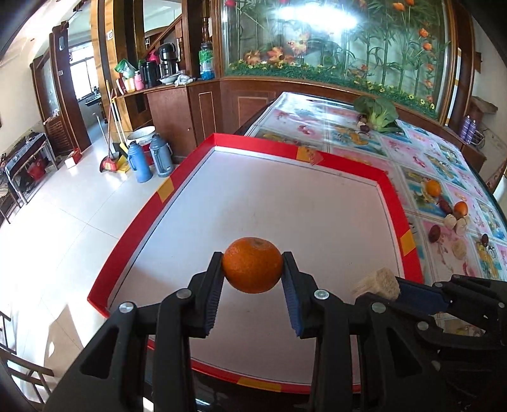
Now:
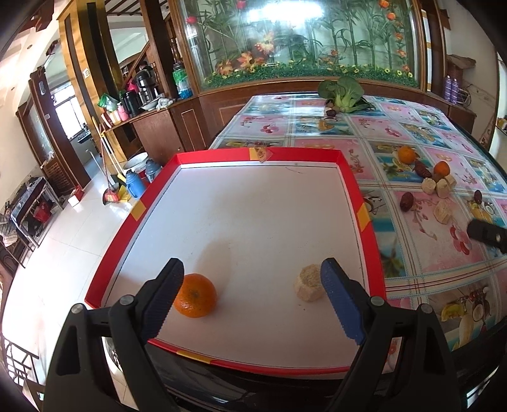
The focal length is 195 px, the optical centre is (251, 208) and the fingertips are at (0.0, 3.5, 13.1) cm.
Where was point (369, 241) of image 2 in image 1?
[413, 266]
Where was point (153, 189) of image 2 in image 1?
[183, 168]
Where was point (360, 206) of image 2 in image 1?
[406, 232]
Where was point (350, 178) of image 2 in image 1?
[394, 202]
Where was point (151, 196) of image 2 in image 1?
[181, 176]
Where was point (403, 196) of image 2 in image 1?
[432, 228]
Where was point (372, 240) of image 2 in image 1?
[416, 266]
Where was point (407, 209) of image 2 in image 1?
[434, 240]
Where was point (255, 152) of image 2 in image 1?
[305, 152]
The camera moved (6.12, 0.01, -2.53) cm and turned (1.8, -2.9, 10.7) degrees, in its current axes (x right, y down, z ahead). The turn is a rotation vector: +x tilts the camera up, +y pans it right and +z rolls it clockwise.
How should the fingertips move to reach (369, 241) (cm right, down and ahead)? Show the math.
Match in image 1: (413, 266)
Lens distortion: too large to triangulate
Estimated depth: about 14.4 cm
Right of the camera: about 10.2 cm
Down from the camera: about 2.8 cm
Offset = (right, down, depth) - fingertips = (10.2, 2.8, 14.4) - (0.0, 3.5, 13.1) = (10.2, -0.7, 1.3) cm
Between the fingers? no
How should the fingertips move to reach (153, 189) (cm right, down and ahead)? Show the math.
Match in image 1: (183, 168)
Lens distortion: too large to triangulate
Estimated depth: about 24.1 cm
Right of the camera: about -13.4 cm
Down from the camera: about -2.7 cm
Offset = (right, down, depth) - fingertips = (-13.4, -2.7, 24.1) - (0.0, 3.5, 13.1) = (-13.4, -6.2, 11.0) cm
Between the fingers? no
